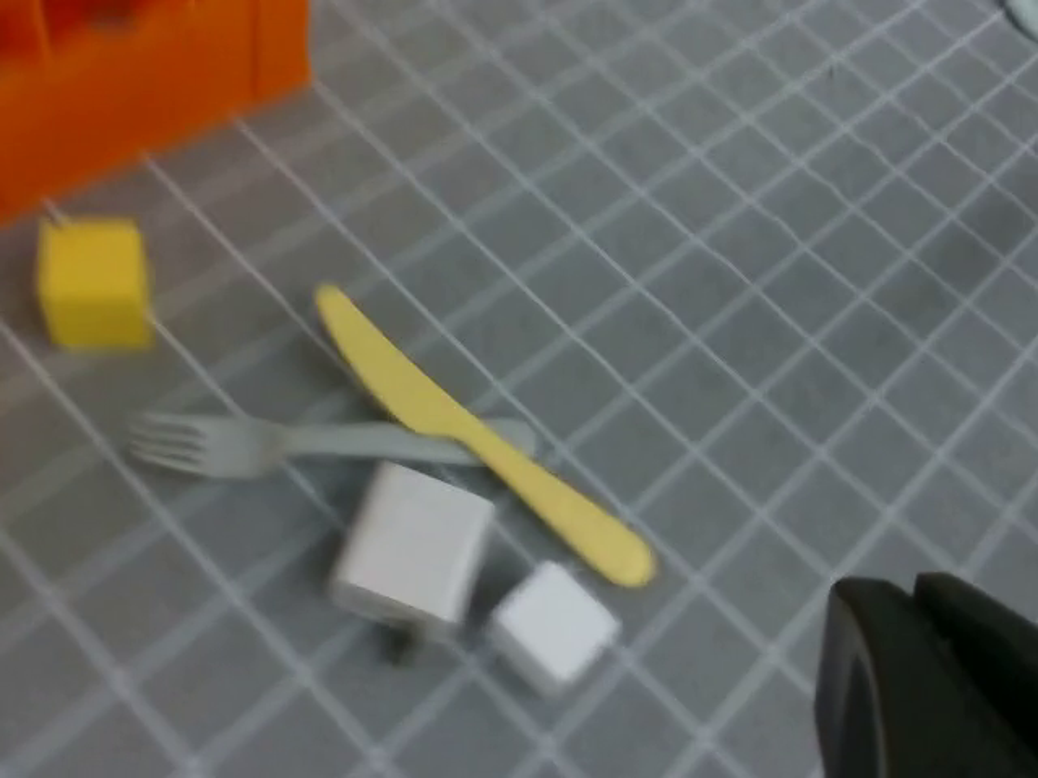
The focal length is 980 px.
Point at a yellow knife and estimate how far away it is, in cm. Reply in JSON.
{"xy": [391, 376], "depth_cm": 41.9}
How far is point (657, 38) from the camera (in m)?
0.601
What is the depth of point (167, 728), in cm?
34.0
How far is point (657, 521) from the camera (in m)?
0.427
